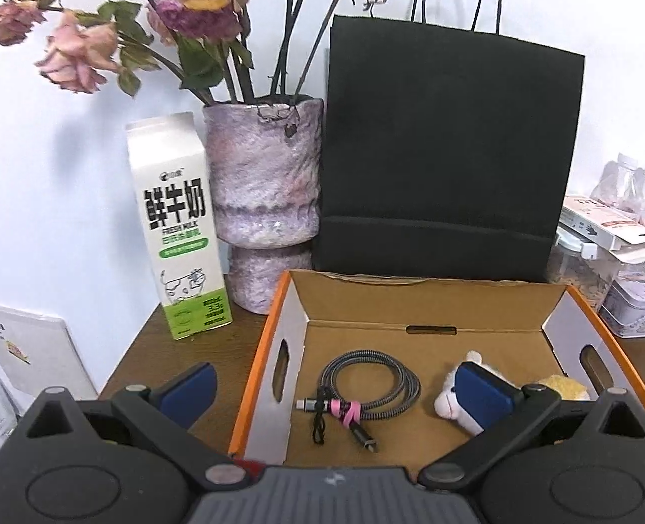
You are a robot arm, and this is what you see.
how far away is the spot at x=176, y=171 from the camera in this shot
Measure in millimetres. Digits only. 315
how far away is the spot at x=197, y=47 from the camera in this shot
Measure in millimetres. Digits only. 293
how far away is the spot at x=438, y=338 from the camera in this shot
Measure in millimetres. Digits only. 391
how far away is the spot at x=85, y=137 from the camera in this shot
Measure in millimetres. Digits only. 457
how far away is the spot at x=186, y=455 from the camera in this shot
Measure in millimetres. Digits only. 64
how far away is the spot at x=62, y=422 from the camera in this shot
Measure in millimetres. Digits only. 73
